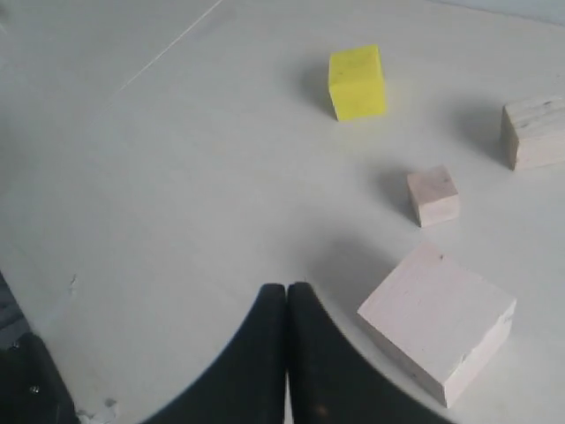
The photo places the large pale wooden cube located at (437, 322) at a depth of 31.4 centimetres.
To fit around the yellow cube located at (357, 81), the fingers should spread 6.6 centimetres.
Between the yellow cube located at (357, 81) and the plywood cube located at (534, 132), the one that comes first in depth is the plywood cube.
